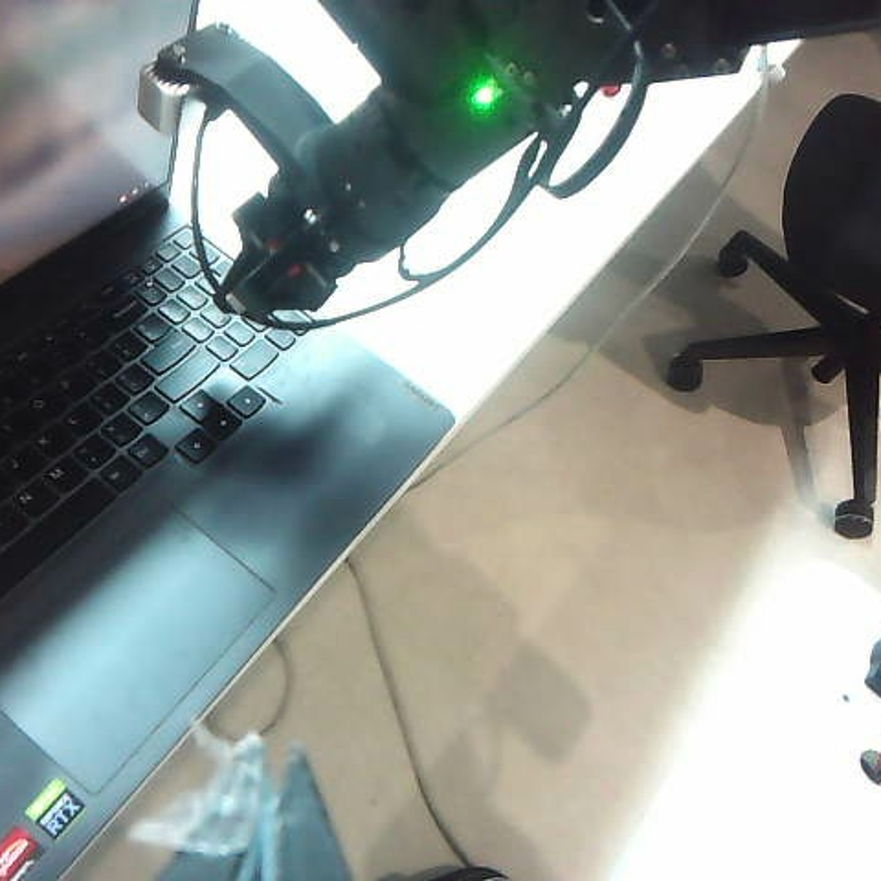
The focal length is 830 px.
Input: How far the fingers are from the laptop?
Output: 35.4 cm
